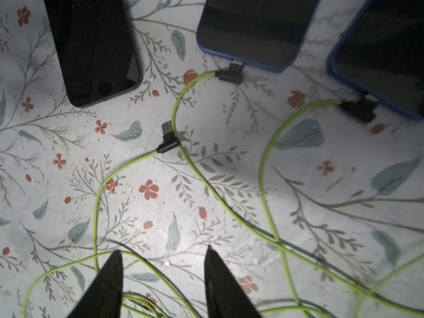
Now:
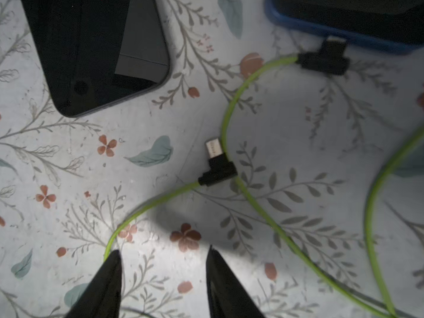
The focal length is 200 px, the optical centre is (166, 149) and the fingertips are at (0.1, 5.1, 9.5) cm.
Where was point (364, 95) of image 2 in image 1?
[257, 97]
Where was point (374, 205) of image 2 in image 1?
[265, 167]
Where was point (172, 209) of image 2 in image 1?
[140, 170]
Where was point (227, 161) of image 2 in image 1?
[174, 137]
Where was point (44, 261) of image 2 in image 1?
[56, 207]
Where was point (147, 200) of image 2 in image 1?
[125, 163]
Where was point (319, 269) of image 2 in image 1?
[233, 211]
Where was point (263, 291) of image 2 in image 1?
[198, 227]
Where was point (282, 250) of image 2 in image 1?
[210, 198]
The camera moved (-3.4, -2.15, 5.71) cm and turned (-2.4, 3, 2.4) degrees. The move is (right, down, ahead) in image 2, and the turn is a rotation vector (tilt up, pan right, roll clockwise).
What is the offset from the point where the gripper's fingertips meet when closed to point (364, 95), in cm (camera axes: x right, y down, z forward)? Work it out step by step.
Same point in image 1: (257, 97)
Lens distortion: small
Without the rotation = (257, 97) rotated by (2.4, -3, -2.4) degrees = (243, 86)
Shift in x = 243 − 364 = -121 px
Pixels from centre = 243 − 166 = 77 px
Depth = (focal length × move right − pixels from centre × move ahead) ÷ shift = (200 × (-3.4) − 77 × 5.71) ÷ (-121) = (-680 − 439.67) ÷ (-121) = -1119.67 ÷ (-121) = 9.3 cm
Right of the camera ≈ 9.2 cm
Down from the camera ≈ -2.3 cm
From the fingertips = (right, down, depth) − fingertips = (9.2, -2.3, 9.3) − (0.1, 5.1, 9.5) = (9.1, -7.4, -0.2) cm
Between the fingers? no
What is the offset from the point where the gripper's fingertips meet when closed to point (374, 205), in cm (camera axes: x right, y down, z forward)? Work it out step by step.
Same point in image 1: (265, 167)
Lens distortion: small
Without the rotation = (265, 167) rotated by (2.4, -3, -2.4) degrees = (253, 154)
Shift in x = 253 − 374 = -121 px
Pixels from centre = 253 − 166 = 87 px
Depth = (focal length × move right − pixels from centre × move ahead) ÷ shift = (200 × (-3.4) − 87 × 5.71) ÷ (-121) = (-680 − 496.77) ÷ (-121) = -1176.77 ÷ (-121) = 9.7 cm
Right of the camera = (x − centre x) × depth ÷ focal length = (374 − 166) × 9.7 ÷ 200 = 10.1 cm
Down from the camera = (y − centre y) × depth ÷ focal length = (205 − 149) × 9.7 ÷ 200 = 2.7 cm
From the fingertips = (right, down, depth) − fingertips = (10.1, 2.7, 9.7) − (0.1, 5.1, 9.5) = (10.0, -2.4, 0.2) cm
Between the fingers? no
